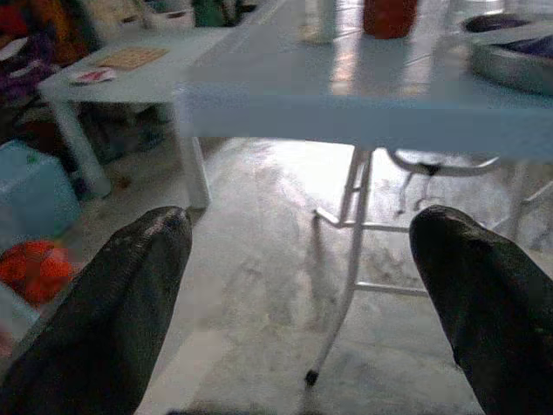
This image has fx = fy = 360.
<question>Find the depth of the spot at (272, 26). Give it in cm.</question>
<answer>45.1 cm</answer>
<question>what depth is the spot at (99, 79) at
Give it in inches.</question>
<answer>44.0 in</answer>
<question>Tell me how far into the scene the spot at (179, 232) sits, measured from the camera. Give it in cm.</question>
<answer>9.1 cm</answer>
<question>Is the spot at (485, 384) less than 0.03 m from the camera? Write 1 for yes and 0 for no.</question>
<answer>0</answer>
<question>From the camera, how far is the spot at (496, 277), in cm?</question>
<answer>6.7 cm</answer>
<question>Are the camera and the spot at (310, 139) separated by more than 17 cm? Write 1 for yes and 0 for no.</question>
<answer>1</answer>
